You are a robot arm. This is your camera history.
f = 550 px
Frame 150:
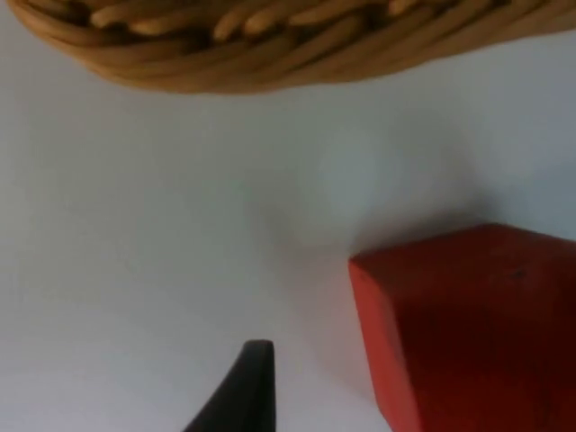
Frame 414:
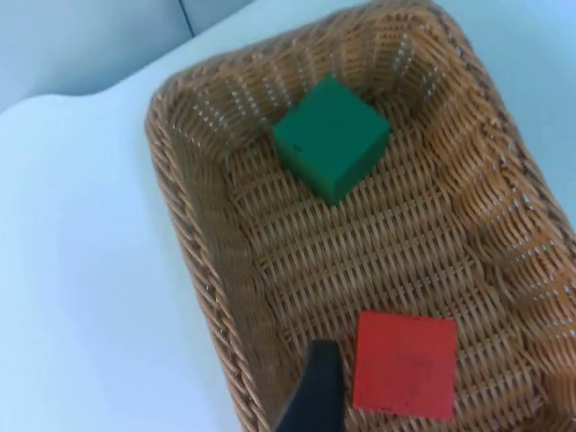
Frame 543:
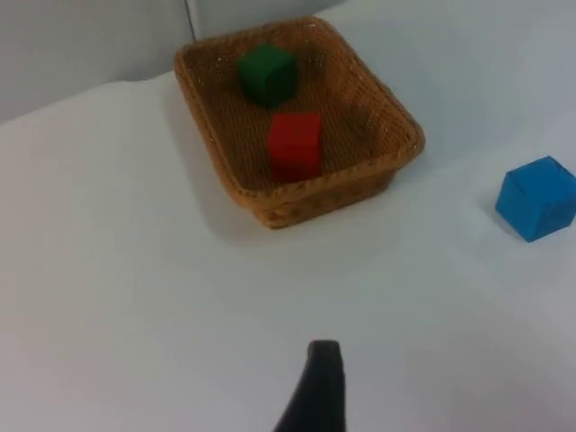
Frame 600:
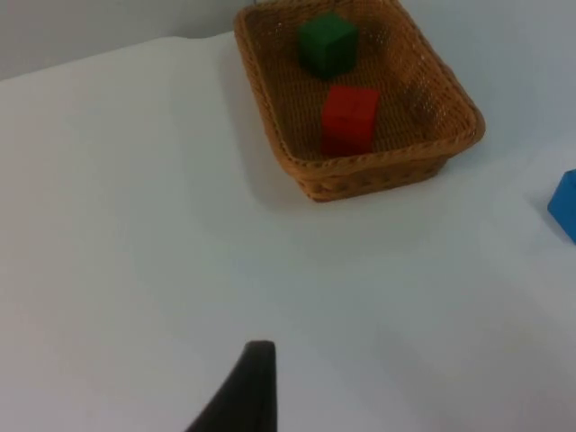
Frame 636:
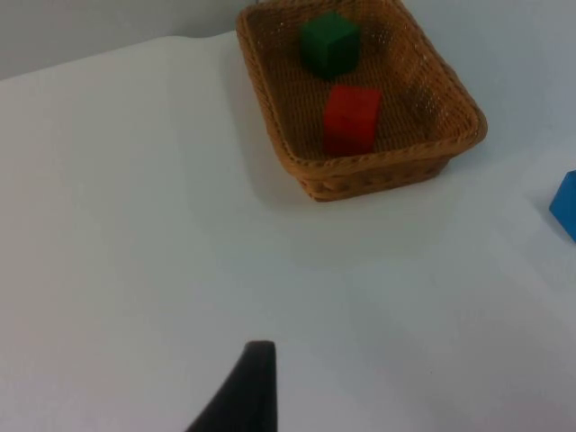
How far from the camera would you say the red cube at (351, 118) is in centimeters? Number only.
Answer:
51.7
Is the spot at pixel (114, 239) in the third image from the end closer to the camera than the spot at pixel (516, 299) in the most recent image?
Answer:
no
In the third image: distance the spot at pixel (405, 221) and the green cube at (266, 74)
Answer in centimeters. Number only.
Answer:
23.0
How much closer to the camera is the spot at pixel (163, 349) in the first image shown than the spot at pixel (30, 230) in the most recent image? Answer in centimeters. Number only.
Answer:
34.9
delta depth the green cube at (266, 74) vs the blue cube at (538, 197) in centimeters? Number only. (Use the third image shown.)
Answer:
13.6
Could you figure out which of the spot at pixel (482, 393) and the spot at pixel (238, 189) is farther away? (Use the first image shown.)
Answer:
spot at pixel (238, 189)
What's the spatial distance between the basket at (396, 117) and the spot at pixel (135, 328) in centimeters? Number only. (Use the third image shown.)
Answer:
31.4
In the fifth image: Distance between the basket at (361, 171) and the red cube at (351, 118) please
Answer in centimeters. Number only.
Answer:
6.3
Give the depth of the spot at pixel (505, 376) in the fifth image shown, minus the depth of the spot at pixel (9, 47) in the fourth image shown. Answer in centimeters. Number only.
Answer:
-23.0
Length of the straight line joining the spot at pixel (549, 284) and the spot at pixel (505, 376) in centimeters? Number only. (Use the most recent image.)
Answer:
10.0
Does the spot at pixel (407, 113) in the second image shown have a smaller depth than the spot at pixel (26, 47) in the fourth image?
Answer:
yes
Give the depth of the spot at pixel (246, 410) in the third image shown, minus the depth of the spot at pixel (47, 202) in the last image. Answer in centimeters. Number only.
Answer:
-11.9
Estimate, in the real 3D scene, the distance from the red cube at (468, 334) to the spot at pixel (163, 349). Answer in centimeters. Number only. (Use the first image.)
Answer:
9.1
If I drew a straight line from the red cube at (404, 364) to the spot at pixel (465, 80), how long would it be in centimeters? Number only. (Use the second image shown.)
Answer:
16.5
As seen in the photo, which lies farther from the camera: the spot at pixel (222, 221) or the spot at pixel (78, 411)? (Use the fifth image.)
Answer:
spot at pixel (222, 221)
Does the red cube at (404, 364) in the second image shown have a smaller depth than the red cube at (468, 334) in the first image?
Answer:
no
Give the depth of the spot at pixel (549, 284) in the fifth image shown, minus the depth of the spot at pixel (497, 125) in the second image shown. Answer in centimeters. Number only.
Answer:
16.2
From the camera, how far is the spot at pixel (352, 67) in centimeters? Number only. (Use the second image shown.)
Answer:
35.5
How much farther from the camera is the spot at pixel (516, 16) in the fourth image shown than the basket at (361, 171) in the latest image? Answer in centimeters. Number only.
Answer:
26.6
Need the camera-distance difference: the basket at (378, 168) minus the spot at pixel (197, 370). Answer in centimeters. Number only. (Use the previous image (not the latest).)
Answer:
7.0
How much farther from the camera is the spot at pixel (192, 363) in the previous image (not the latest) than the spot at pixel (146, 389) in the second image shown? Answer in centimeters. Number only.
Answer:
8.2
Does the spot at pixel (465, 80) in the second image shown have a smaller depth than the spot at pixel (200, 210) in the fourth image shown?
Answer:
yes
